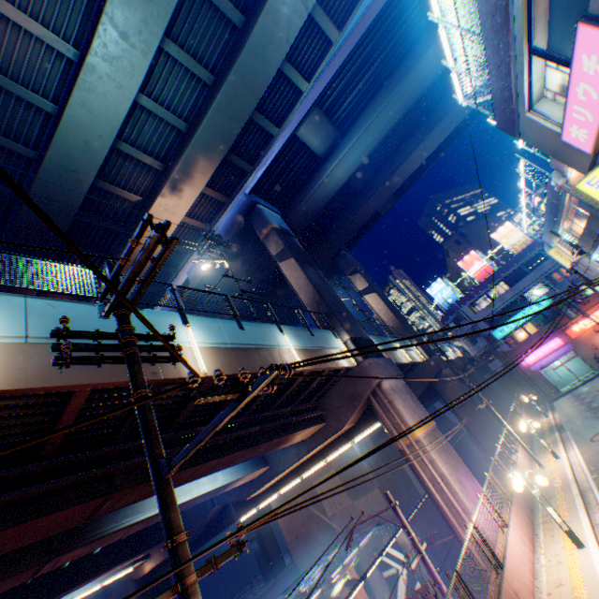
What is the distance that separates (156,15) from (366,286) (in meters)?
26.6

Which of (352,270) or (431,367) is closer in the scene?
(431,367)

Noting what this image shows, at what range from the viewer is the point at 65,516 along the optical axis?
808 centimetres

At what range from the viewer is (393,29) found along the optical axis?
20.8 m

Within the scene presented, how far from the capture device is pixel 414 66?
72.1 feet

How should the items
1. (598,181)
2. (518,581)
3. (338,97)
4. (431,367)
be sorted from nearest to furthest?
1. (518,581)
2. (598,181)
3. (338,97)
4. (431,367)

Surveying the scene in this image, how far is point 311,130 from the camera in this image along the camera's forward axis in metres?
23.2

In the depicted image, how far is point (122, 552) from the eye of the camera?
66.9 feet

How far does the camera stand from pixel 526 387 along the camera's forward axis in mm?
37688

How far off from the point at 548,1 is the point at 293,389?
16045 millimetres

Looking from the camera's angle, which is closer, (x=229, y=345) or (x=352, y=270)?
(x=229, y=345)

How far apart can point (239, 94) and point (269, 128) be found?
3.98m

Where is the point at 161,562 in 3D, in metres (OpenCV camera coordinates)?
(-12.11, 23.11, 26.27)

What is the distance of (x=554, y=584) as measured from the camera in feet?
27.8

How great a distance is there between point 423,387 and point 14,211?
3206cm

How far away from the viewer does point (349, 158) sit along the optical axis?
2525cm

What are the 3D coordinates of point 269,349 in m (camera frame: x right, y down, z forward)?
(-1.27, 2.09, 12.48)

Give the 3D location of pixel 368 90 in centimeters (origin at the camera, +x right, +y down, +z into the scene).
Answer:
(531, -1614, 2311)

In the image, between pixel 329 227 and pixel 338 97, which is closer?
pixel 338 97

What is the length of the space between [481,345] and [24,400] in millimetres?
47243

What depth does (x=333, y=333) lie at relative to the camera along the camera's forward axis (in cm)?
1808

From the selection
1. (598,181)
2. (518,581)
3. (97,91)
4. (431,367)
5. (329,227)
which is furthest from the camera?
(329,227)

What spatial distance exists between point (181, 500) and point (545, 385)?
42.0m
